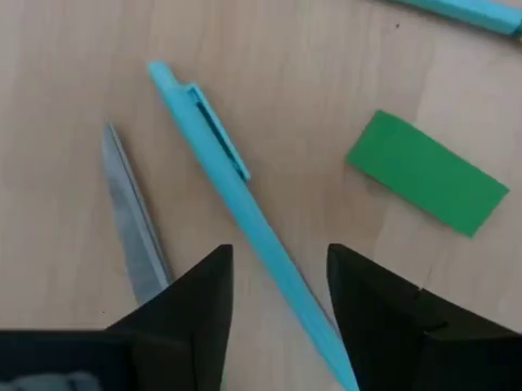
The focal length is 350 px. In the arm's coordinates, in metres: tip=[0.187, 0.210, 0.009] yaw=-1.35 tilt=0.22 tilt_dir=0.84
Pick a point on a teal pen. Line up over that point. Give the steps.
Teal pen: pixel (234, 186)
Where the gripper would land: (280, 241)
Error right in the image ≈ -0.016 m
Error up in the image ≈ 0.020 m
Image right, in the arm's axes = (cos(yaw), sin(yaw)) = (cos(-1.35), sin(-1.35)) = (0.219, -0.976)
Image up, in the arm's axes = (-sin(yaw), cos(yaw)) = (0.976, 0.219)
Move = error right × image right + error up × image up = -0.016 × (0.219, -0.976) + 0.020 × (0.976, 0.219) = (0.016, 0.020) m
Target = tip + move = (0.187, 0.210) + (0.016, 0.020) = (0.203, 0.230) m
Distance to move = √(0.016² + 0.020²) = 0.026 m
Lined up before moving (within 0.02 m)? 0.026 ≥ 0.02, so no
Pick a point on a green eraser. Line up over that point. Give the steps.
Green eraser: pixel (427, 173)
Where the gripper would land: (280, 241)
Error right in the image ≈ 0.047 m
Error up in the image ≈ 0.024 m
Image right, in the arm's axes = (cos(yaw), sin(yaw)) = (cos(-1.35), sin(-1.35)) = (0.219, -0.976)
Image up, in the arm's axes = (-sin(yaw), cos(yaw)) = (0.976, 0.219)
Move = error right × image right + error up × image up = 0.047 × (0.219, -0.976) + 0.024 × (0.976, 0.219) = (0.034, -0.041) m
Target = tip + move = (0.187, 0.210) + (0.034, -0.041) = (0.221, 0.169) m
Distance to move = √(0.034² + (-0.041)²) = 0.053 m
Lined up before moving (within 0.02 m)? 0.053 ≥ 0.02, so no
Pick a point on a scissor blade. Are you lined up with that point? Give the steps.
Scissor blade: pixel (136, 235)
Where the gripper would land: (280, 241)
Error right in the image ≈ -0.053 m
Error up in the image ≈ 0.001 m
Image right, in the arm's axes = (cos(yaw), sin(yaw)) = (cos(-1.35), sin(-1.35)) = (0.219, -0.976)
Image up, in the arm's axes = (-sin(yaw), cos(yaw)) = (0.976, 0.219)
Move = error right × image right + error up × image up = -0.053 × (0.219, -0.976) + 0.001 × (0.976, 0.219) = (-0.011, 0.052) m
Target = tip + move = (0.187, 0.210) + (-0.011, 0.052) = (0.176, 0.262) m
Distance to move = √((-0.011)² + 0.052²) = 0.053 m
Lined up (within 0.02 m)? 0.053 ≥ 0.02, so no
